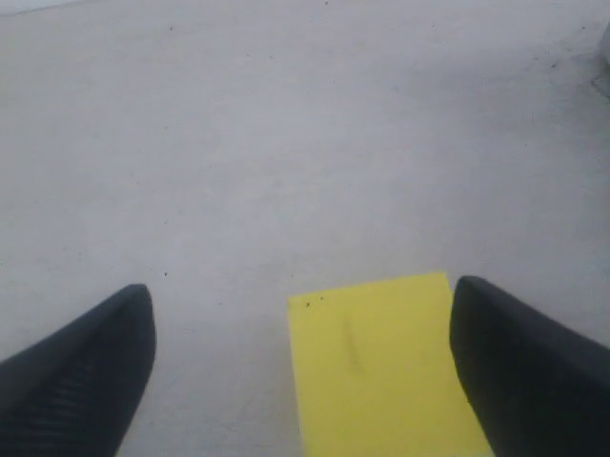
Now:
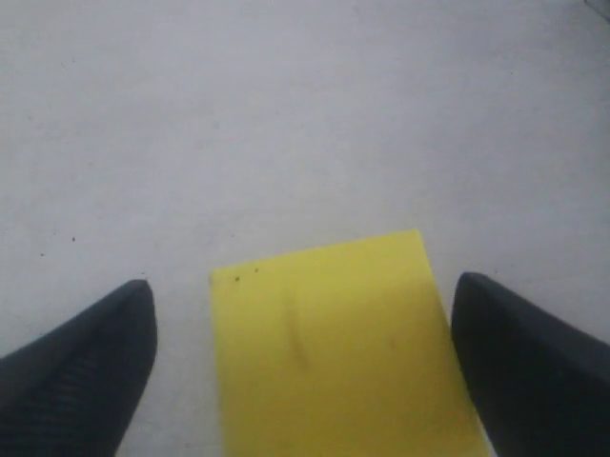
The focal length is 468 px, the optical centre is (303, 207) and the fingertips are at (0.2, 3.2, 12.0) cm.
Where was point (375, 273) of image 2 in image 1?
[412, 304]
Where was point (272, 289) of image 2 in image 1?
[334, 314]
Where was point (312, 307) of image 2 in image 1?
[365, 329]
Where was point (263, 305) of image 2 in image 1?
[328, 325]
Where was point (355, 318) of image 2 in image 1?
[398, 338]
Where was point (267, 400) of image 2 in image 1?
[332, 397]
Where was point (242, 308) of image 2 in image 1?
[312, 327]
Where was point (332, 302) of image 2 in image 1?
[380, 325]
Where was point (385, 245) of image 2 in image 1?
[419, 283]
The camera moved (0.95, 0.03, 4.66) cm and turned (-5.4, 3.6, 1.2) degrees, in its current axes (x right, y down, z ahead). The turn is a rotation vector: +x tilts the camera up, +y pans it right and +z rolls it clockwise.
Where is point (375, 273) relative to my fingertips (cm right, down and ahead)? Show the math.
Match in image 1: (412, 304)
Lens distortion: small, but the shift is too small to rely on once the turn is undone
Depth by eye ≈ 12.6 cm
Right of the camera = (x - centre x) * depth / focal length = (375 - 303) * 12.6 / 468 = 1.9 cm
Down from the camera = (y - centre y) * depth / focal length = (273 - 207) * 12.6 / 468 = 1.8 cm
From the fingertips = (right, down, depth) - fingertips = (1.9, 1.8, 12.6) - (0.2, 3.2, 12.0) = (1.7, -1.4, 0.6) cm
Between the fingers? maybe
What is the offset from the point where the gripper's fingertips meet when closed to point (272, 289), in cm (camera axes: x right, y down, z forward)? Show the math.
Match in image 1: (334, 314)
Lens distortion: small
Corrected for the turn = (334, 314) rotated by (5.4, -3.6, -1.2) degrees = (306, 268)
Shift in x = 306 - 272 = 34 px
Pixels from centre = 306 - 303 = 3 px
Depth = (focal length * move right - pixels from centre * move ahead) / shift = (468 * 0.95 - 3 * 4.66) / 34 = (444.6 - 13.98) / 34 = 430.62 / 34 = 12.7 cm
Right of the camera = (x - centre x) * depth / focal length = (272 - 303) * 12.7 / 468 = -0.8 cm
Down from the camera = (y - centre y) * depth / focal length = (289 - 207) * 12.7 / 468 = 2.2 cm
From the fingertips = (right, down, depth) - fingertips = (-0.8, 2.2, 12.7) - (0.2, 3.2, 12.0) = (-1.0, -1.0, 0.7) cm
Between the fingers? maybe
